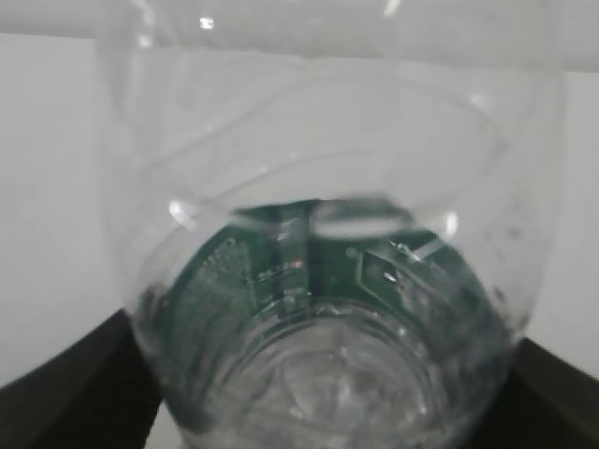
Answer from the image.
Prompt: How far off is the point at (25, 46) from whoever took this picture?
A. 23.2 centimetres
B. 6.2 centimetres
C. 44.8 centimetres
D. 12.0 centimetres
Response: C. 44.8 centimetres

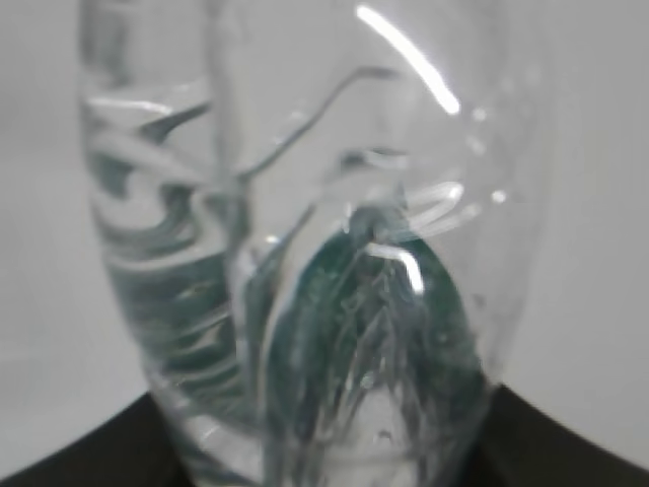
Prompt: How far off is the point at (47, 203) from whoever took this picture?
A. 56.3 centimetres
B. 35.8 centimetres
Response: B. 35.8 centimetres

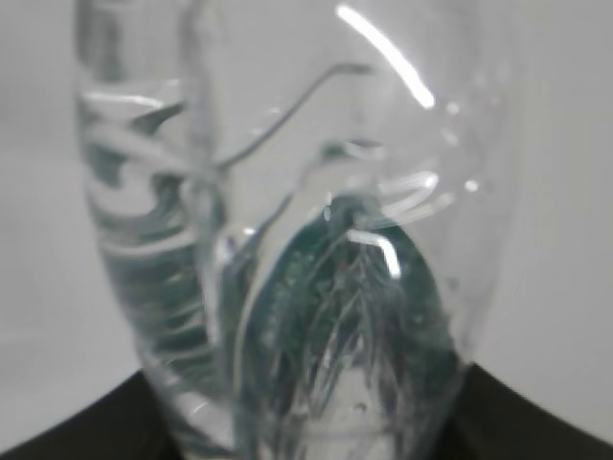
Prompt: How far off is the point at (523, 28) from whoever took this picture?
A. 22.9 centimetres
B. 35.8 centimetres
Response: B. 35.8 centimetres

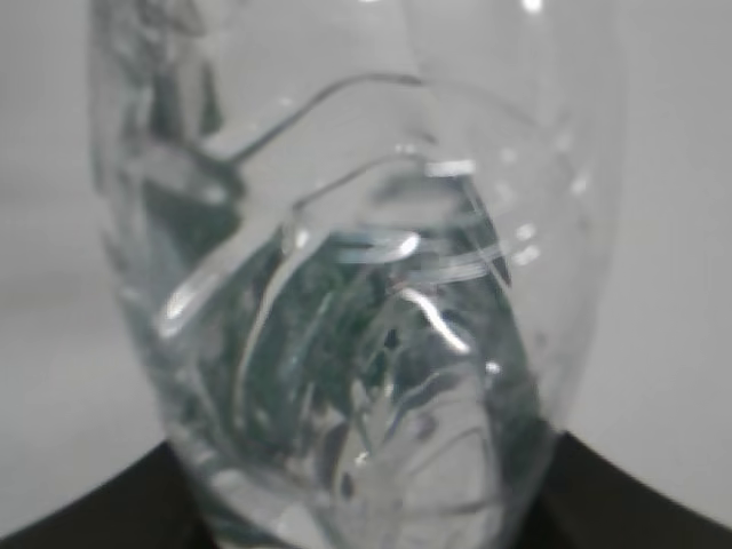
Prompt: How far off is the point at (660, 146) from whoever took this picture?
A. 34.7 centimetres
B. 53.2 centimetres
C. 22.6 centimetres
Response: A. 34.7 centimetres

